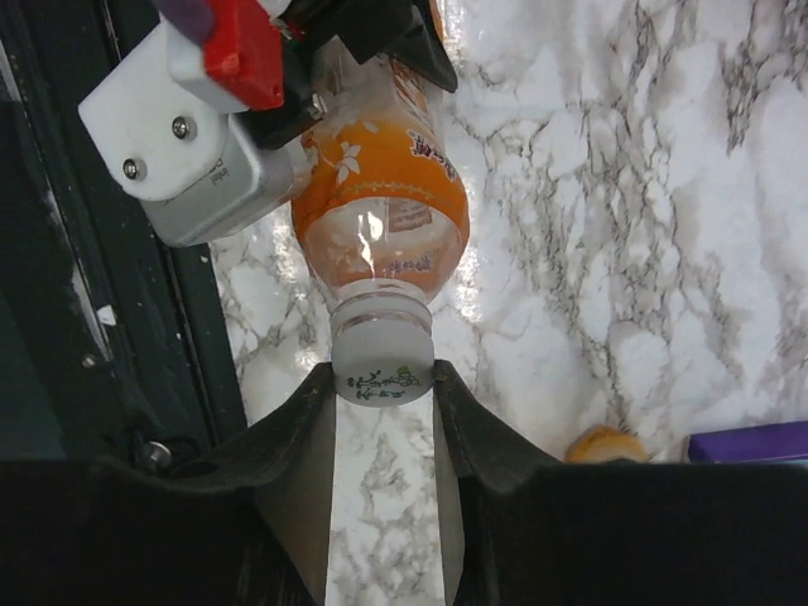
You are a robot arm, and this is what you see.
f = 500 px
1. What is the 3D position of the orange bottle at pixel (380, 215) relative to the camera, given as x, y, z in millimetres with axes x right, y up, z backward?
(-8, 28, -153)
